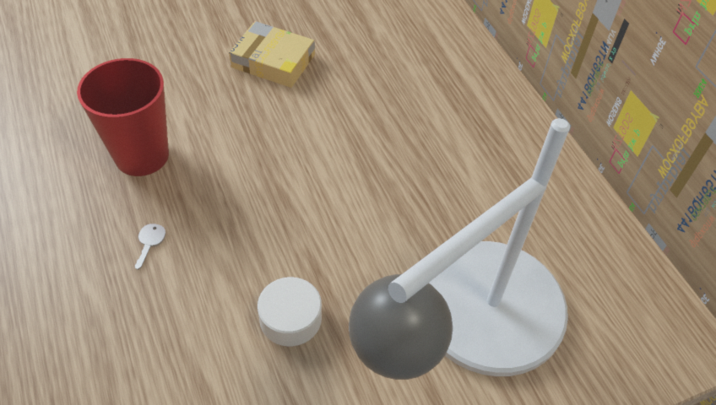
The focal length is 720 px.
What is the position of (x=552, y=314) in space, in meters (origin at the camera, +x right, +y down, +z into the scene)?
(0.180, 0.104, 0.663)

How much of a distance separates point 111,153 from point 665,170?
614 millimetres

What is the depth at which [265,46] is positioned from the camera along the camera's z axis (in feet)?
2.808

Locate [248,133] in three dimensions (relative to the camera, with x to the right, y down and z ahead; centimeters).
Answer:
(-12.3, -7.7, 80.4)

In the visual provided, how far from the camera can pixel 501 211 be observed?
0.485 m

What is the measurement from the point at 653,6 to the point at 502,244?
0.312 meters

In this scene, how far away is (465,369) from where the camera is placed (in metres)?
0.642

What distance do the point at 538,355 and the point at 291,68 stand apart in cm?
42.5

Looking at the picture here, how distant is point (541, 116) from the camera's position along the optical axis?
0.839 m

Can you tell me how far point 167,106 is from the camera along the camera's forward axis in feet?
2.705

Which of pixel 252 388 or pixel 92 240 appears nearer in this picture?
pixel 252 388

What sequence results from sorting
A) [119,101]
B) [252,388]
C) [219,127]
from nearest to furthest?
[252,388] → [119,101] → [219,127]

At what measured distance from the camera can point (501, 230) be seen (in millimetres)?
736

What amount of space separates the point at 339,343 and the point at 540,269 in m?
0.208

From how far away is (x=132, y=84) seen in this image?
2.430ft

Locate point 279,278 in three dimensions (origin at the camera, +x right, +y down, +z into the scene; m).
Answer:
(-0.075, 0.073, 0.692)

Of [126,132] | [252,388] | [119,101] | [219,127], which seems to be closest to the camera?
[252,388]

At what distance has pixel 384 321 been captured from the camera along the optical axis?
0.429 m

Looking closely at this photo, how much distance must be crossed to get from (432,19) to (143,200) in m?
0.444

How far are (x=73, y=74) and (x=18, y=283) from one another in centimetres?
28.7

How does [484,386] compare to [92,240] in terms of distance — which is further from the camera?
[92,240]

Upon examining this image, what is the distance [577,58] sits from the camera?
922 millimetres
